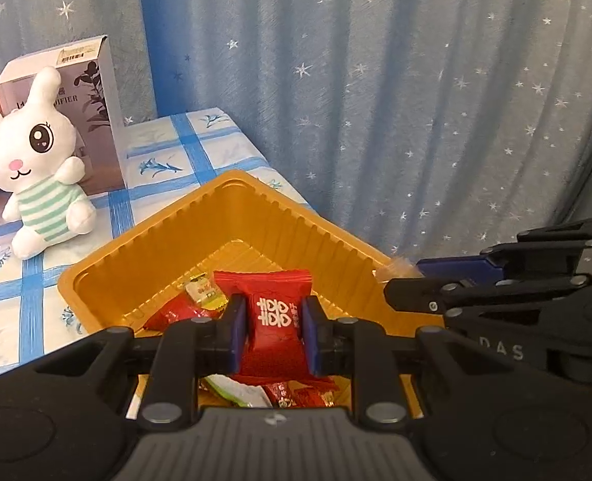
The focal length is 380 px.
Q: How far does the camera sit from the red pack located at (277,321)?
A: roughly 14.4 centimeters
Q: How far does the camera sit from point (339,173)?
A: roughly 76.3 centimeters
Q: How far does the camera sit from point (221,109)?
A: roughly 67.1 centimeters
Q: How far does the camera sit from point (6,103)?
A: roughly 32.9 centimeters
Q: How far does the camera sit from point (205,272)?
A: roughly 37.4 centimeters
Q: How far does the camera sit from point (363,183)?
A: roughly 81.3 centimeters
